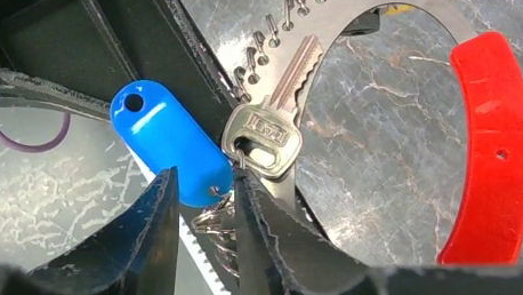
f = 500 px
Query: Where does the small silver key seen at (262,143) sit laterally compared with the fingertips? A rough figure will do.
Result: 0.02 m to the right
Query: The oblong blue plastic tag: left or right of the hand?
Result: Left
